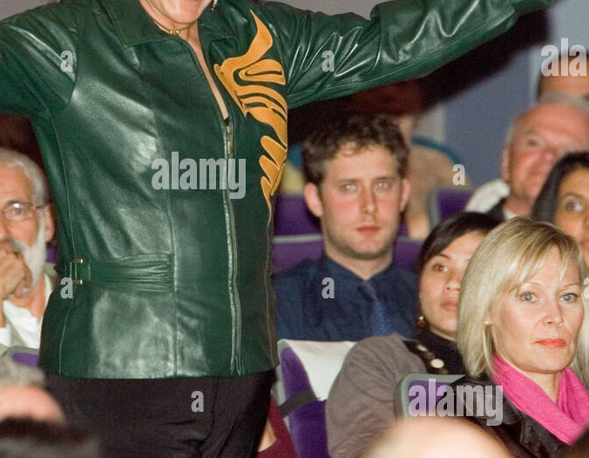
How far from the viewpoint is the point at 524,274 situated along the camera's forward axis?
8.85 ft

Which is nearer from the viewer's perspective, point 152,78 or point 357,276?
point 152,78

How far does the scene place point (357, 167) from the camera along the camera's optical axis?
3775 mm

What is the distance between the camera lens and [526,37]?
476 centimetres

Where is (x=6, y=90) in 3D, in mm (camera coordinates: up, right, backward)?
(198, -411, -2087)

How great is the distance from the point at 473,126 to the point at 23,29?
3.32 meters

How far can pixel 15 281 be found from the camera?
331 centimetres

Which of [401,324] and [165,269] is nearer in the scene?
[165,269]

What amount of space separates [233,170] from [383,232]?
161 centimetres

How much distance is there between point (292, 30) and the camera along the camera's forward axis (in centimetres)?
237

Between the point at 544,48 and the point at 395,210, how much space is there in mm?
1162

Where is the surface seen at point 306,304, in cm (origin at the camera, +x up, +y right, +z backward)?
(-19, 3, -367)

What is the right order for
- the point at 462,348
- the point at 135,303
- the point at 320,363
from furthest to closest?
the point at 320,363 > the point at 462,348 > the point at 135,303

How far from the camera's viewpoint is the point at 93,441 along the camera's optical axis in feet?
5.26

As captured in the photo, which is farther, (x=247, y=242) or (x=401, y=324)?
(x=401, y=324)

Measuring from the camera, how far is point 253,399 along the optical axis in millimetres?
2175

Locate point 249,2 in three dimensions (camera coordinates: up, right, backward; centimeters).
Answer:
(36, -7, -237)

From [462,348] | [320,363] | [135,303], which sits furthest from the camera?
[320,363]

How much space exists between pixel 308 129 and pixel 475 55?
2.08ft

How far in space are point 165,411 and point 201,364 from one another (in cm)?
8

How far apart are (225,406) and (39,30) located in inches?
23.9

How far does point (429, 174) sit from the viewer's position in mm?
4925

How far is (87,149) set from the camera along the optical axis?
2129mm
